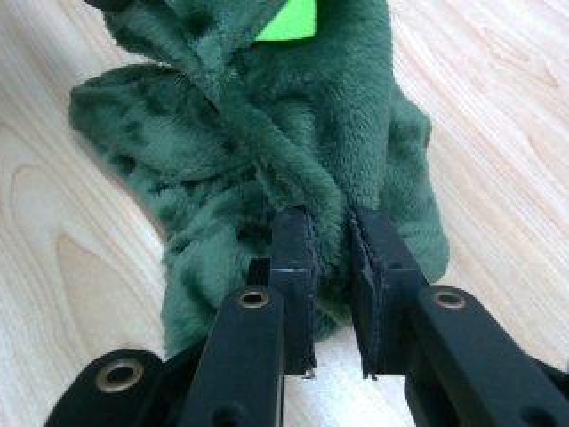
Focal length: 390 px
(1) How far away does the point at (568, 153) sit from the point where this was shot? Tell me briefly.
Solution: I'd say 21.2 cm.
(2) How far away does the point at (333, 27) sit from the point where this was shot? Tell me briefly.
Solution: I'd say 9.7 cm.
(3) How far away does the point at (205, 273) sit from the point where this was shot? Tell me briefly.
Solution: I'd say 11.1 cm.
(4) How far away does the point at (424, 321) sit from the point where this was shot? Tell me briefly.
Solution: I'd say 6.3 cm.
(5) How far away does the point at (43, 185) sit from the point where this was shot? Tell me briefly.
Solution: I'd say 17.7 cm.
